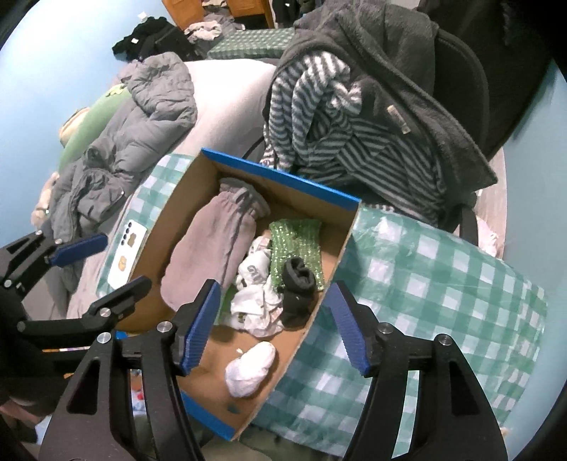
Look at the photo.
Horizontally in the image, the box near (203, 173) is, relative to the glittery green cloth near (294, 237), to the left.
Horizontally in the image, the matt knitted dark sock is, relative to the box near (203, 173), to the right.
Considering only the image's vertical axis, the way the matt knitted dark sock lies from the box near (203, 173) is down.
